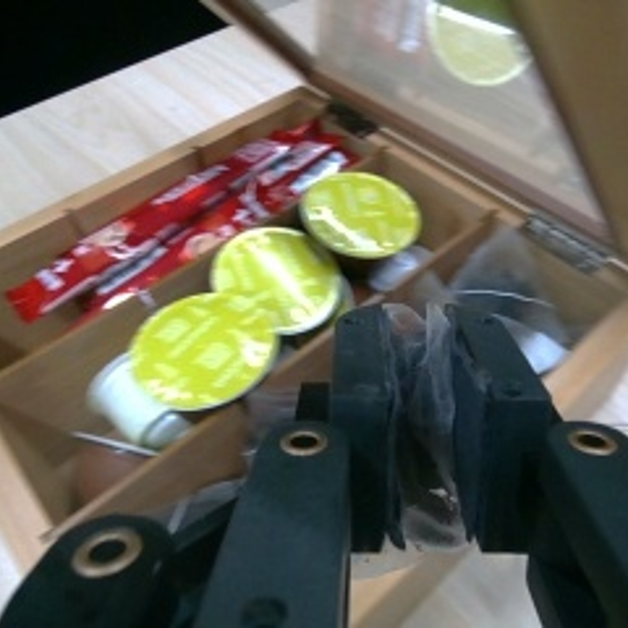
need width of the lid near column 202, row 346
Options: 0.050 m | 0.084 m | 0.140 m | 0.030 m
0.050 m
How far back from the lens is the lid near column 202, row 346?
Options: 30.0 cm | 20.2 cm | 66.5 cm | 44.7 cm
20.2 cm
